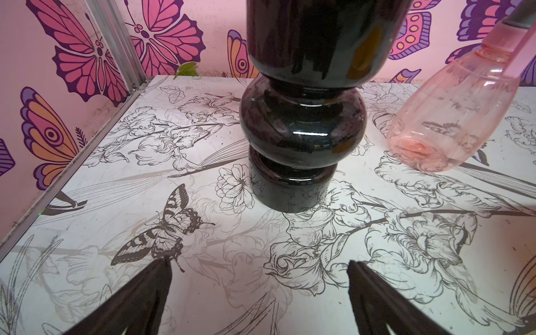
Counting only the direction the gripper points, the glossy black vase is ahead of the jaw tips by 1.7 inches.
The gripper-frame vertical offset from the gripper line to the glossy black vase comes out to 3.8 inches up.
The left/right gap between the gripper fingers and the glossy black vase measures 1.1 inches to the right.
